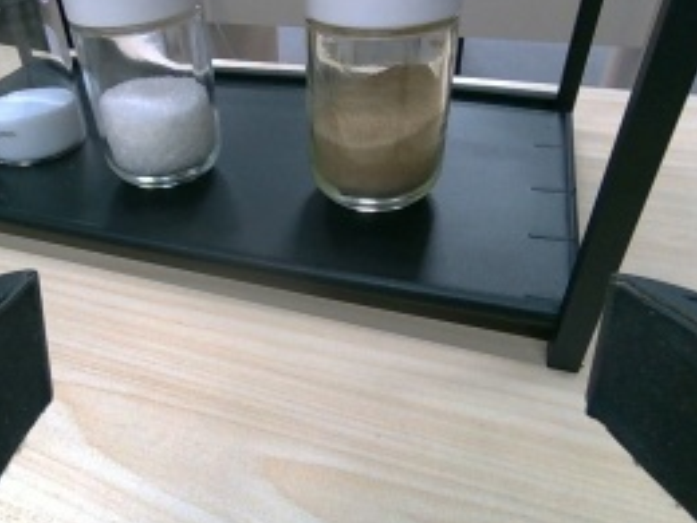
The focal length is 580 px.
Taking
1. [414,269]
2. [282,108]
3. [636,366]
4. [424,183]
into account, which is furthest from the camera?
[282,108]

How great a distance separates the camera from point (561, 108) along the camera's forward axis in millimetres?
354

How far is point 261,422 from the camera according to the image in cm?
18.6

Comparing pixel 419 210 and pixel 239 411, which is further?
pixel 419 210

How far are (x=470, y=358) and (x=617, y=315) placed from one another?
128 millimetres

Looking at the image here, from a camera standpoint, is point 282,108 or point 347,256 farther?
point 282,108

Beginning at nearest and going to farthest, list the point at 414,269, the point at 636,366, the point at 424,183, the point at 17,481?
the point at 636,366
the point at 17,481
the point at 414,269
the point at 424,183

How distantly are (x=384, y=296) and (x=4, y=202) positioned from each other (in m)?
0.20

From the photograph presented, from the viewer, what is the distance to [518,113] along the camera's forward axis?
35.2cm

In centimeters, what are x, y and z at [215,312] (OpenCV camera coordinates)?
(-5.2, 2.0, 22.6)

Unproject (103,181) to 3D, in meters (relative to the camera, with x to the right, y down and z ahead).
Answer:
(-0.127, -0.042, 0.286)

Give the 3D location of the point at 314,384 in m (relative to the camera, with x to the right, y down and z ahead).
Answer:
(-0.012, 0.042, 0.200)

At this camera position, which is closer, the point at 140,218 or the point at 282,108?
the point at 140,218

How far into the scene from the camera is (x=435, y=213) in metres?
0.27

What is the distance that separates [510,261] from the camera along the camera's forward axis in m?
0.24

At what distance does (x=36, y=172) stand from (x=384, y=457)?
0.773ft

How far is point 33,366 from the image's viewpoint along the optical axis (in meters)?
0.08

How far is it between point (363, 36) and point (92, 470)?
0.565ft

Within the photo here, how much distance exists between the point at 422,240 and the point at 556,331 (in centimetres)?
6.8

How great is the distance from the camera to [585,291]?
189mm

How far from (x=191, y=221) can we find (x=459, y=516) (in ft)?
0.54

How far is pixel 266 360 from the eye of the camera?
0.678 ft

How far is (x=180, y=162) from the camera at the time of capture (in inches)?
10.54
